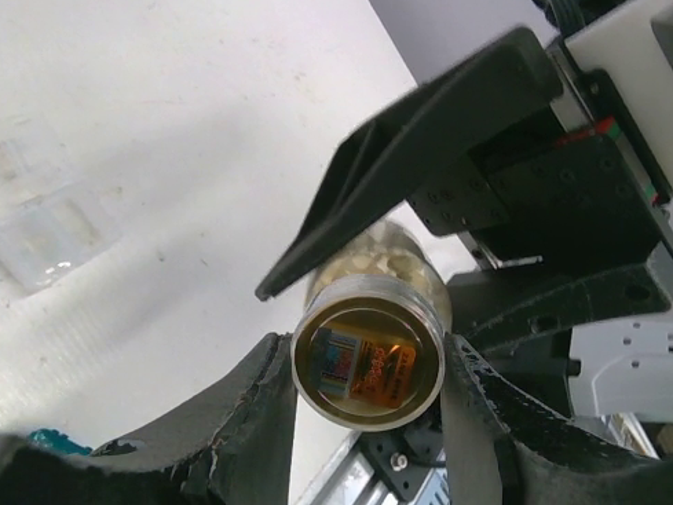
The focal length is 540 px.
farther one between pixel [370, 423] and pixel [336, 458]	pixel [336, 458]
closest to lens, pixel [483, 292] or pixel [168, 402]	pixel [483, 292]
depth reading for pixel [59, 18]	0.363 meters
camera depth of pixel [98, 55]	0.372 meters
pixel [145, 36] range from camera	0.401 meters
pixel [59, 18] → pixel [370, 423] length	0.351 meters
